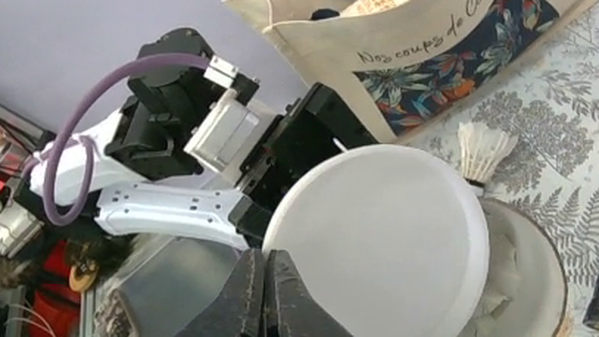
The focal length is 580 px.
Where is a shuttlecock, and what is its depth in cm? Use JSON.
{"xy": [486, 147], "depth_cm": 60.9}
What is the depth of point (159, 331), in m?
0.923
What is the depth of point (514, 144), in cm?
62.0
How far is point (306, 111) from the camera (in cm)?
40.2
